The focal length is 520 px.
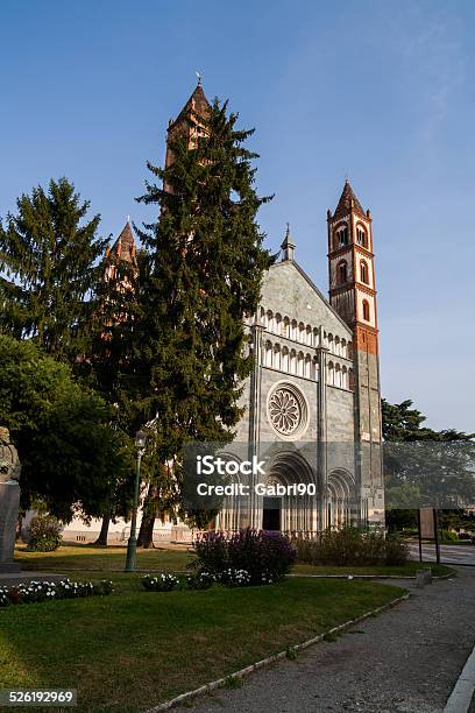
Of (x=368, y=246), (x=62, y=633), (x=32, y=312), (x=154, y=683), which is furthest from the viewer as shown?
(x=368, y=246)

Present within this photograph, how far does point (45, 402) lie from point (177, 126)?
32109 mm

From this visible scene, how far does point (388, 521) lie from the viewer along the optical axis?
52.8 metres

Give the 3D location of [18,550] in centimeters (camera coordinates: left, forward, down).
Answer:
(968, 2291, 855)

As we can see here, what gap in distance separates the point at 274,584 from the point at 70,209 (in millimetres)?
20155

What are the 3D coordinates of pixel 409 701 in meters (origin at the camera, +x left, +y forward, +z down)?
(-1.74, 5.25, 3.49)

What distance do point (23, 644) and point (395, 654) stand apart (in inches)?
192

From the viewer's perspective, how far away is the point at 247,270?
28.0 meters

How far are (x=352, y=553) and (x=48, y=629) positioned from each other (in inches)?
610

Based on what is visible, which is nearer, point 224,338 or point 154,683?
point 154,683

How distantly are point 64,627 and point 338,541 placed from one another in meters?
15.0

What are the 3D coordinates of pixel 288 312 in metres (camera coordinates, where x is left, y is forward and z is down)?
(-4.00, 40.97, -3.45)

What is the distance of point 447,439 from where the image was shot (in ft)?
198

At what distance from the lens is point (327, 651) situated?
7.28 metres

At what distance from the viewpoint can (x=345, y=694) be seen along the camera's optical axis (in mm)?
5434

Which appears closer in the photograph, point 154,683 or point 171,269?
point 154,683

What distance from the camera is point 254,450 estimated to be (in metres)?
34.9

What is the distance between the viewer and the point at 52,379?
17.3m

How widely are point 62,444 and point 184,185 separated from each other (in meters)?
16.9

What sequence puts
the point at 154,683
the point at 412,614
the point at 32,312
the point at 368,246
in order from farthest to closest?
the point at 368,246, the point at 32,312, the point at 412,614, the point at 154,683

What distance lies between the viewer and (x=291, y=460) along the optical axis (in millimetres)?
38062

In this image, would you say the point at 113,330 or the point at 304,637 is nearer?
the point at 304,637

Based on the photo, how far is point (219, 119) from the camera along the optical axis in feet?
97.5
